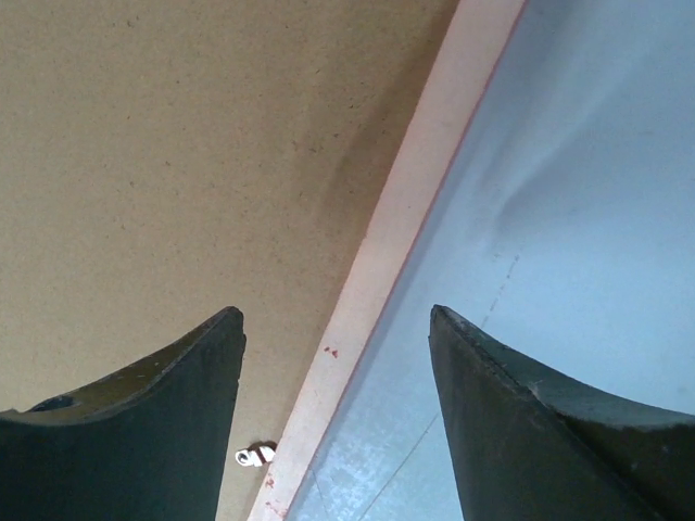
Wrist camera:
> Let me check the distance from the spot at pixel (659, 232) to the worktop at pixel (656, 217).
0.5cm
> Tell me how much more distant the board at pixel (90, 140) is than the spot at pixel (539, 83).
4.7cm
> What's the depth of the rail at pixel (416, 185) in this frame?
14.5cm
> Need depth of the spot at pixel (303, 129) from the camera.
16.0cm
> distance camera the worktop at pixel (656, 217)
14.4cm
